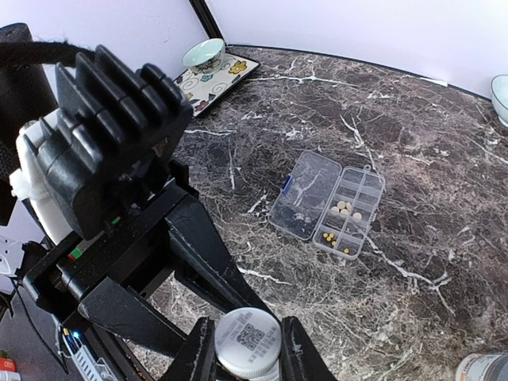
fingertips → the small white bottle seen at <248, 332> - 0.2 inches
